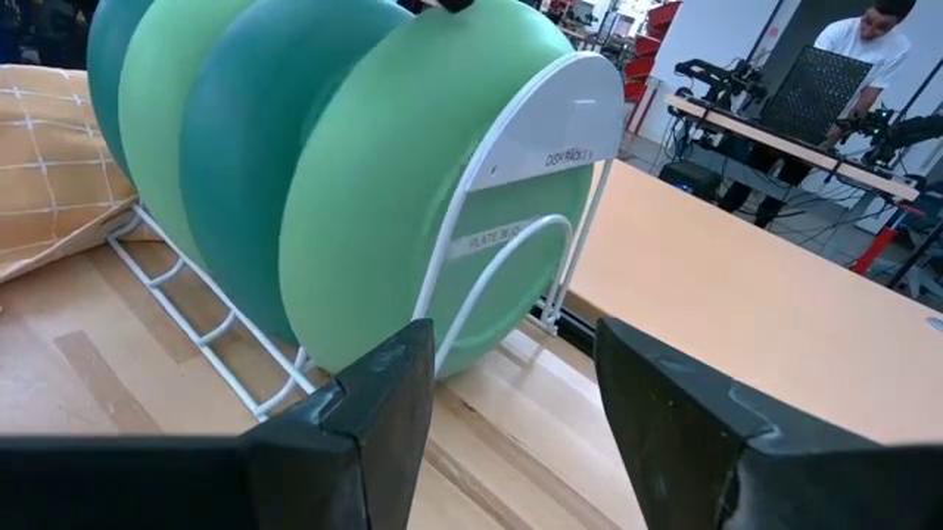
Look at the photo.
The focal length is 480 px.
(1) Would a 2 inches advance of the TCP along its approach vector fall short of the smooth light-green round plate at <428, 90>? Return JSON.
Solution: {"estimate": true}
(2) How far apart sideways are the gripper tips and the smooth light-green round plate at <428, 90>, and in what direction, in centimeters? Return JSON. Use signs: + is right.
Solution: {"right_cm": -2.9}
